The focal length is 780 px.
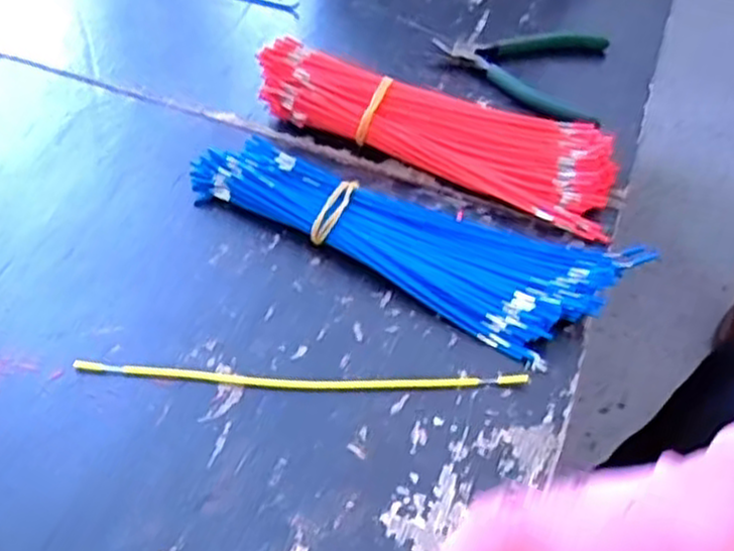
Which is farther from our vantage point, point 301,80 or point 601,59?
point 601,59

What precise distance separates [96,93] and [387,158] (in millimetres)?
218

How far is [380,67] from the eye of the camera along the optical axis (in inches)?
25.68

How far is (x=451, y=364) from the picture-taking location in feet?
1.343

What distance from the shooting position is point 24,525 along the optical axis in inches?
13.13

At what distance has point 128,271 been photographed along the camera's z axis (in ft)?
1.473

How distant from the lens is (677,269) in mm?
1312

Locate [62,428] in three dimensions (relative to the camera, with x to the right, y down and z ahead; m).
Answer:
(-0.145, 0.072, 0.369)

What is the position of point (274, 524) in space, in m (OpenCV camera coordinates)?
(-0.041, 0.109, 0.342)

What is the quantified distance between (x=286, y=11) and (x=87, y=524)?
47.8cm

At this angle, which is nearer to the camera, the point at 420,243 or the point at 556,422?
the point at 556,422

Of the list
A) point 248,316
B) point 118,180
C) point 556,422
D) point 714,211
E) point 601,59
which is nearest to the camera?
point 556,422

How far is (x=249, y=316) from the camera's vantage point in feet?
1.403

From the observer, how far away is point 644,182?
137.3 cm

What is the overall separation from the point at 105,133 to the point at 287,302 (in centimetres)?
20.3

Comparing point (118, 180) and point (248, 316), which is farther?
point (118, 180)

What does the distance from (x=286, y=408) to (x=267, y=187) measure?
149mm

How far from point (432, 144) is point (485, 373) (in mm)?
171

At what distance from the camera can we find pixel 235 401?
388 millimetres

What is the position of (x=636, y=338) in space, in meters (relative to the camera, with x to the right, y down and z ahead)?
(0.403, 0.094, 1.162)

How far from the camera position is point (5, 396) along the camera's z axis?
38.1 centimetres

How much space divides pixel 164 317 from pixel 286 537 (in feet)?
0.480

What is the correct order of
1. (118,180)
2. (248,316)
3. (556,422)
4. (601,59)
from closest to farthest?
(556,422), (248,316), (118,180), (601,59)
